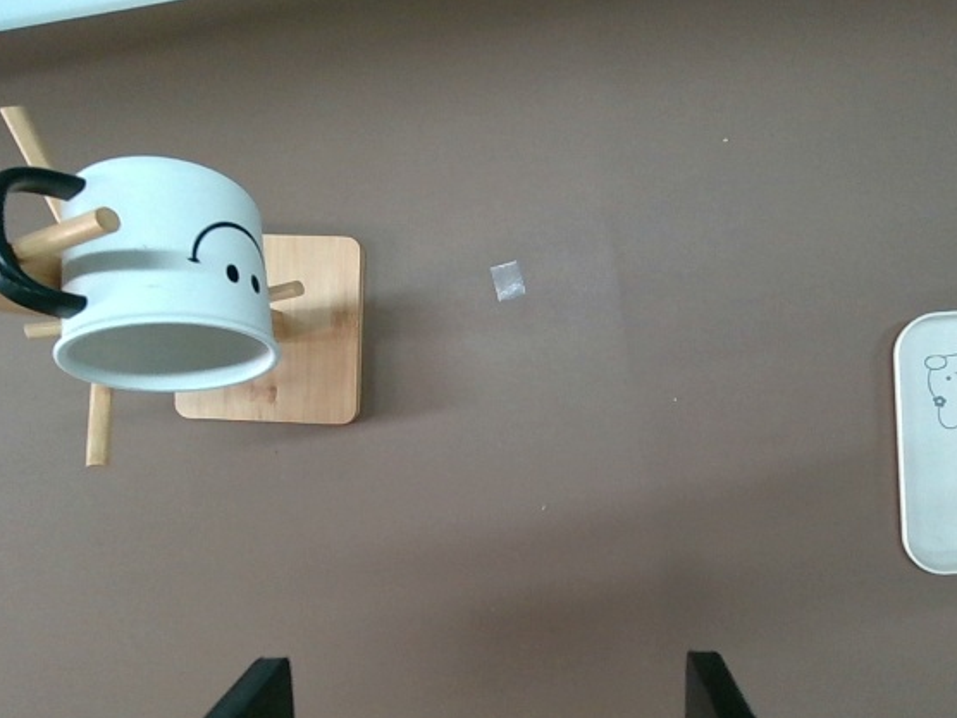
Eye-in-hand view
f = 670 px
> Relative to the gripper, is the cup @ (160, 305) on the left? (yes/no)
Yes.
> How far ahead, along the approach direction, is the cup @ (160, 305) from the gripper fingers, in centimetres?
About 12.9 cm along the axis.
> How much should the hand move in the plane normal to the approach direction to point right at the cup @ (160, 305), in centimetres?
The gripper should go 15.1 cm left and 9.9 cm up.
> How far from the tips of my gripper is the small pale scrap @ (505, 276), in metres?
It measures 0.444 m.
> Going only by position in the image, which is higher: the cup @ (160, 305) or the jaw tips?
In the image, the cup @ (160, 305) appears higher than the jaw tips.
